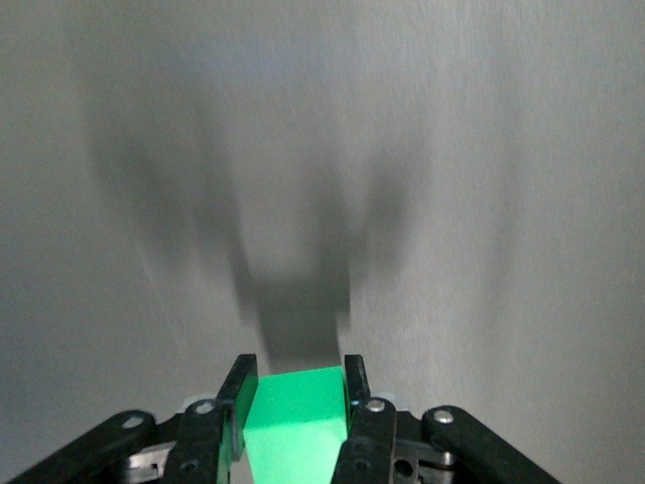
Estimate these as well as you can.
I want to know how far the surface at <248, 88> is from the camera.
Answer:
15.5 centimeters.
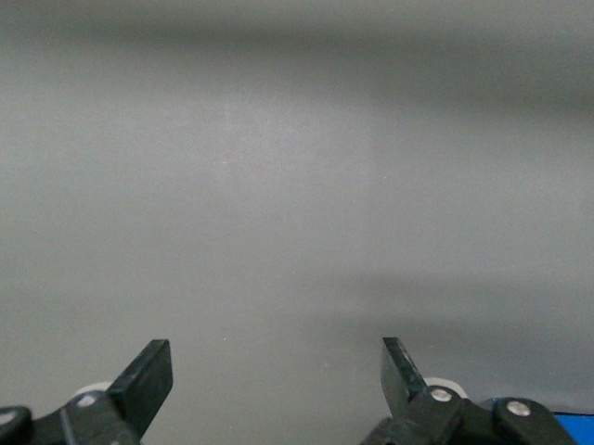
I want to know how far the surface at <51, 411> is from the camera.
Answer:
57.9 centimeters.
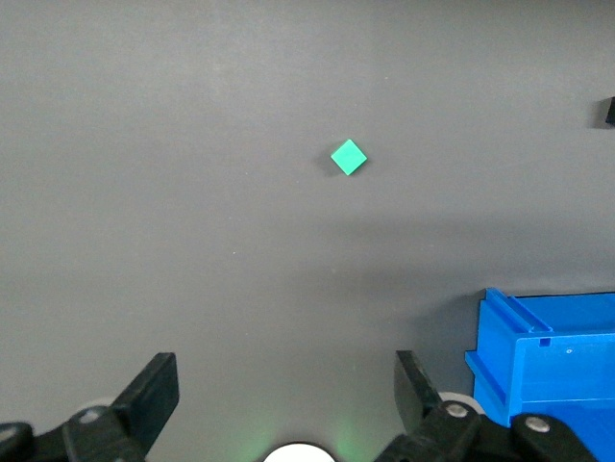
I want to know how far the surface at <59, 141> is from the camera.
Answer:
53.7 centimeters.
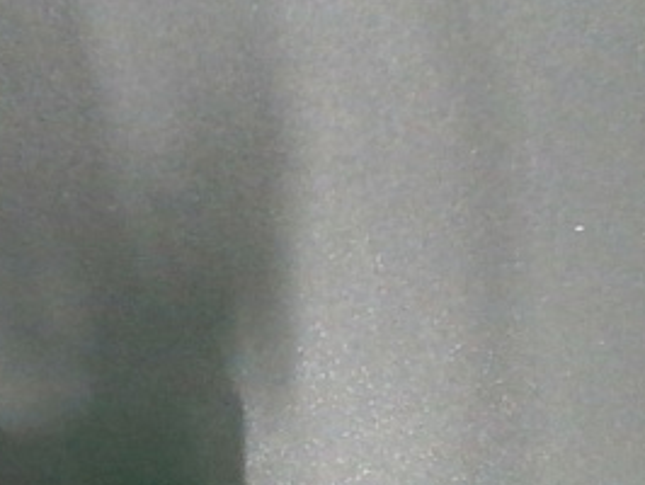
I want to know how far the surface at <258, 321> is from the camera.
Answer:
16.5 centimeters.
